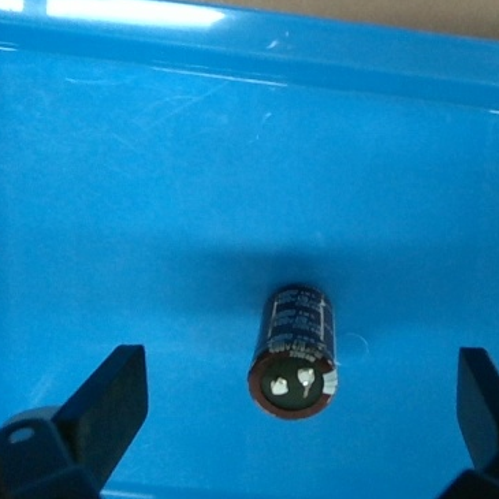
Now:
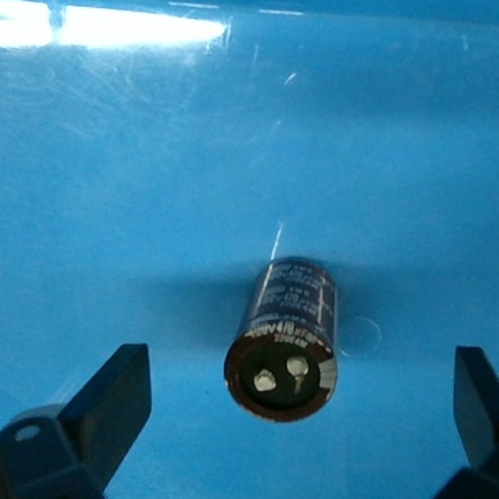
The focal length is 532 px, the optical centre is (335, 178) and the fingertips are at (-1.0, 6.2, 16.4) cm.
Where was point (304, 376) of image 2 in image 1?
[311, 384]
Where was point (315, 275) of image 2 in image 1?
[317, 299]
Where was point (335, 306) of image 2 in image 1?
[333, 325]
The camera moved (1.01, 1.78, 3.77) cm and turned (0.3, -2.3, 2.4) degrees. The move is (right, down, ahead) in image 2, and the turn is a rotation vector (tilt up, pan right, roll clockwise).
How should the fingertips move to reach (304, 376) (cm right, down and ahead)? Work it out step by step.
In image 1: (311, 384)
Lens distortion: small
Corrected for the turn = (311, 384) rotated by (-0.3, 2.3, -2.4) degrees = (341, 387)
Parallax in x = 341 - 304 = 37 px
Pixels from centre = 341 - 335 = 6 px
Depth = (focal length × move right - pixels from centre × move ahead) / parallax = (532 × 1.01 - 6 × 3.77) / 37 = (537.32 - 22.62) / 37 = 514.7 / 37 = 13.9 cm
Right of the camera = (x - centre x) × depth / focal length = (304 - 335) × 13.9 / 532 = -0.8 cm
Down from the camera = (y - centre y) × depth / focal length = (376 - 178) × 13.9 / 532 = 5.2 cm
Offset = (right, down, depth) - fingertips = (-0.8, 5.2, 13.9) - (-1.0, 6.2, 16.4) = (0.2, -1.0, -2.5) cm
Between the fingers? maybe
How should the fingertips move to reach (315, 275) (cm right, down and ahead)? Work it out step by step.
In image 1: (317, 299)
Lens distortion: small
Corrected for the turn = (317, 299) rotated by (-0.3, 2.3, -2.4) degrees = (343, 302)
Parallax in x = 343 - 315 = 28 px
Pixels from centre = 343 - 335 = 8 px
Depth = (focal length × move right - pixels from centre × move ahead) / parallax = (532 × 1.01 - 8 × 3.77) / 28 = (537.32 - 30.16) / 28 = 507.16 / 28 = 18.1 cm
Right of the camera = (x - centre x) × depth / focal length = (315 - 335) × 18.1 / 532 = -0.7 cm
Down from the camera = (y - centre y) × depth / focal length = (275 - 178) × 18.1 / 532 = 3.3 cm
Offset = (right, down, depth) - fingertips = (-0.7, 3.3, 18.1) - (-1.0, 6.2, 16.4) = (0.3, -2.9, 1.7) cm
Between the fingers? no
